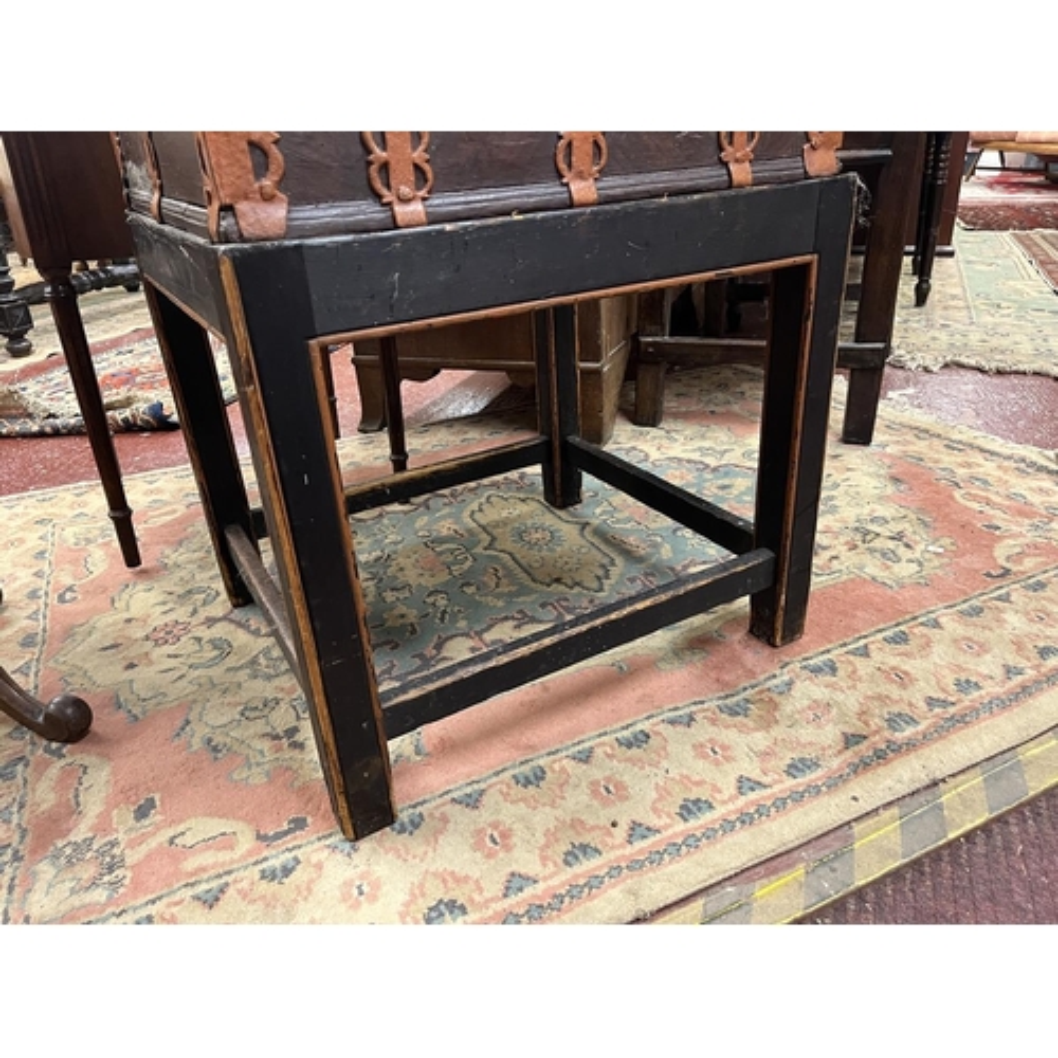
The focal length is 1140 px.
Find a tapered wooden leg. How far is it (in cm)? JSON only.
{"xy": [309, 532], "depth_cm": 90.8}
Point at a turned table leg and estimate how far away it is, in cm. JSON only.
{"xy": [92, 405], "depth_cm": 142.8}
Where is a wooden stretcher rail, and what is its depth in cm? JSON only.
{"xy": [576, 642], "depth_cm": 111.0}
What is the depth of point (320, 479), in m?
0.896
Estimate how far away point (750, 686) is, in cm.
121.4
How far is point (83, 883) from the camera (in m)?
1.007
